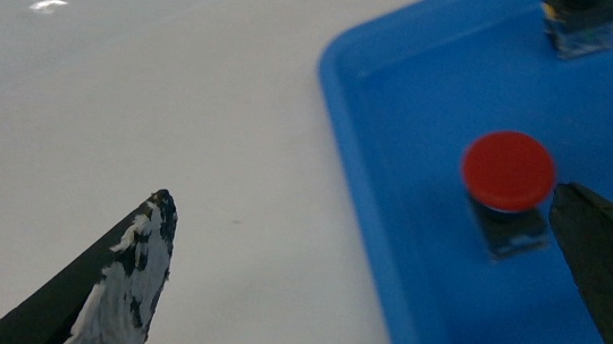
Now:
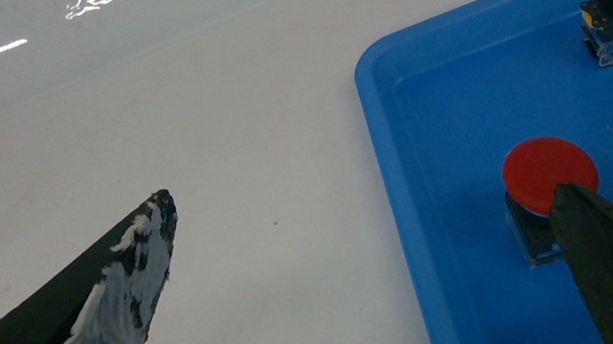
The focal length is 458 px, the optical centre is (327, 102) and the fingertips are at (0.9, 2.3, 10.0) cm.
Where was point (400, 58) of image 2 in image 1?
[364, 51]
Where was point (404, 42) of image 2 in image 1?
[368, 35]
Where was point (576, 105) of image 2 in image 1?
[537, 97]
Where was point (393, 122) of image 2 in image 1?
[355, 116]
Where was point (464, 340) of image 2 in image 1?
[424, 337]
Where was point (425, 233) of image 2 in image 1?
[385, 230]
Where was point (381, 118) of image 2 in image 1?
[343, 113]
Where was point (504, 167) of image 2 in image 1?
[463, 162]
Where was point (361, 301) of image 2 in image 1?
[322, 300]
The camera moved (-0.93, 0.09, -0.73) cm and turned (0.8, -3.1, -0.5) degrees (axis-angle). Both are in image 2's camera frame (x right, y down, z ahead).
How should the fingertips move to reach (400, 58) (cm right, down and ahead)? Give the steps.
Match in image 1: (364, 51)
Lens distortion: small
Without the rotation = (364, 51) rotated by (-0.8, 3.1, 0.5) degrees = (389, 58)
Disparity in x = 389 - 400 = -11 px
Pixels from centre = 389 - 327 = 62 px
Depth = (focal length * move right - pixels from centre * move ahead) / disparity = (458 * (-0.93) - 62 * (-0.73)) / (-11) = (-425.94 - (-45.26)) / (-11) = -380.68 / (-11) = 34.6 cm
Right of the camera = (x - centre x) * depth / focal length = (400 - 327) * 34.6 / 458 = 5.5 cm
Down from the camera = (y - centre y) * depth / focal length = (58 - 102) * 34.6 / 458 = -3.3 cm
Offset = (right, down, depth) - fingertips = (5.5, -3.3, 34.6) - (0.9, 2.3, 10.0) = (4.6, -5.6, 24.6) cm
Between the fingers? no
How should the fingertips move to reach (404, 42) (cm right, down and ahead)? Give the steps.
Match in image 1: (368, 35)
Lens distortion: small, but there's too little parallax to triangulate reliably
Estimated depth: about 34.4 cm
Right of the camera = (x - centre x) * depth / focal length = (404 - 327) * 34.4 / 458 = 5.8 cm
Down from the camera = (y - centre y) * depth / focal length = (42 - 102) * 34.4 / 458 = -4.5 cm
Offset = (right, down, depth) - fingertips = (5.8, -4.5, 34.4) - (0.9, 2.3, 10.0) = (4.9, -6.8, 24.4) cm
Between the fingers? no
